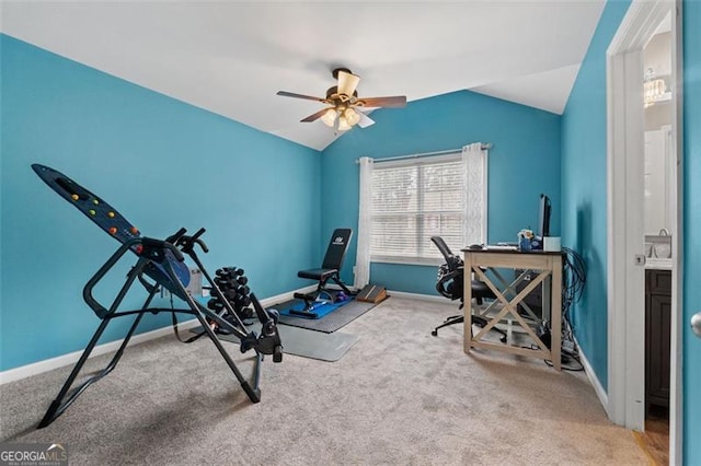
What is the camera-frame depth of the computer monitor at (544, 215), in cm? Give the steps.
Opposite edges: (546, 194), (543, 237)
Physical span across the view: about 35.3 cm
Span in the image = sqrt((546 - 543)^2 + (237 - 194)^2) = 43 px
Focal length: about 280 px
Distance = focal length * physical span / span in the image = 280 * 35.3 / 43 = 229.9 cm
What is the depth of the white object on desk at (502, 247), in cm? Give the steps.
Opposite edges: (484, 247), (517, 248)
Physical span across the view: about 29.0 cm
Span in the image = sqrt((517 - 484)^2 + (248 - 247)^2) = 33 px
Distance = focal length * physical span / span in the image = 280 * 29.0 / 33 = 246.1 cm
